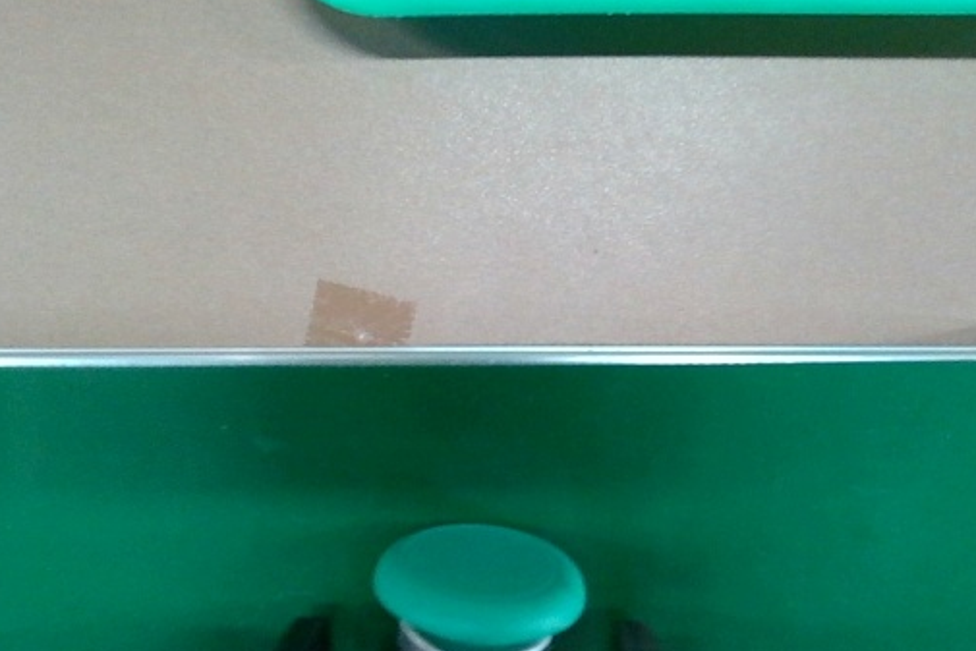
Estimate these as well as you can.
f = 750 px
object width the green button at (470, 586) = 3.9 centimetres
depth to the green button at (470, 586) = 13.8 centimetres
